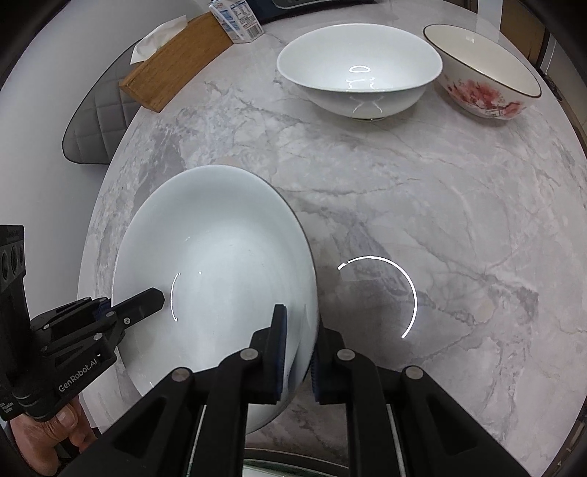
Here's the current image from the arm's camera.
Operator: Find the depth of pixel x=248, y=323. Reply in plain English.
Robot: The camera sees pixel x=248, y=323 at a depth of 14.5 cm.
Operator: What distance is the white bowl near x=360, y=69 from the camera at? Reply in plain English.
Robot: The depth of the white bowl near x=360, y=69 is 16.8 cm.
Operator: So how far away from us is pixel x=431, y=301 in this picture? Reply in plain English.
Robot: The camera sees pixel x=431, y=301 at a depth of 11.8 cm.
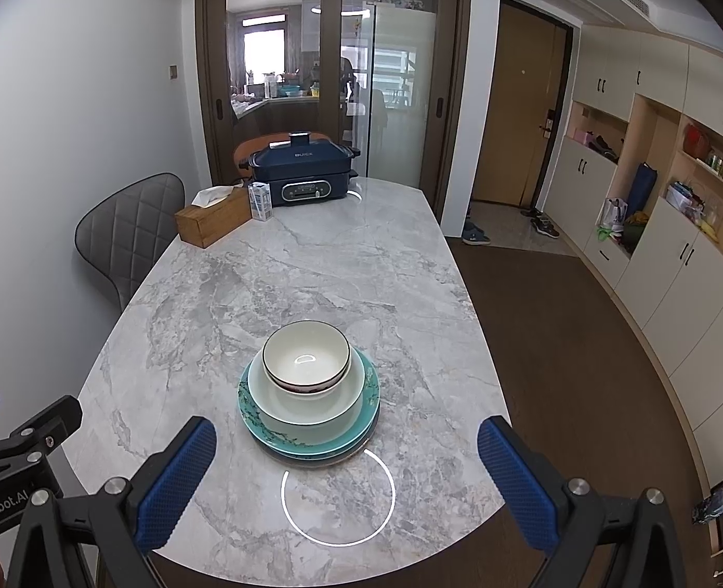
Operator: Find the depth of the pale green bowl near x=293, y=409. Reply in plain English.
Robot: The camera sees the pale green bowl near x=293, y=409 at a depth of 37.0 cm.
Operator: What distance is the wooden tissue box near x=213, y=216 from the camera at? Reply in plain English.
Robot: The depth of the wooden tissue box near x=213, y=216 is 76.9 cm.
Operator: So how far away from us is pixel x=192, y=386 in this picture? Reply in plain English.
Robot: The camera sees pixel x=192, y=386 at a depth of 45.9 cm.
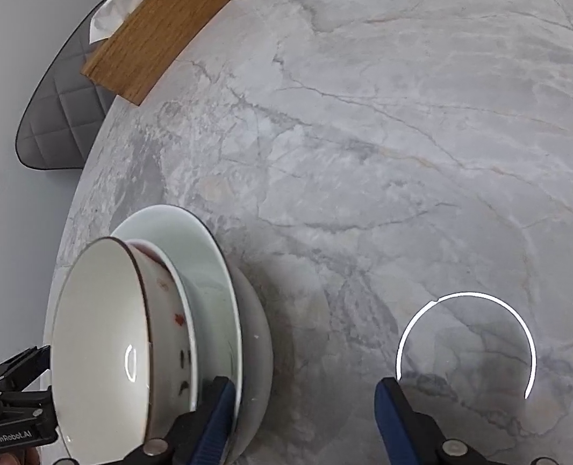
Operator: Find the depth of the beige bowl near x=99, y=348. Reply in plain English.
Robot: The camera sees the beige bowl near x=99, y=348 at a depth of 15.3 cm.
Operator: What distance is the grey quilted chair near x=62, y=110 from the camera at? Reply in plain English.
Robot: The depth of the grey quilted chair near x=62, y=110 is 61.2 cm.
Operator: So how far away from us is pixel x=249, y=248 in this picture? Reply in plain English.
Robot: The camera sees pixel x=249, y=248 at a depth of 19.3 cm.
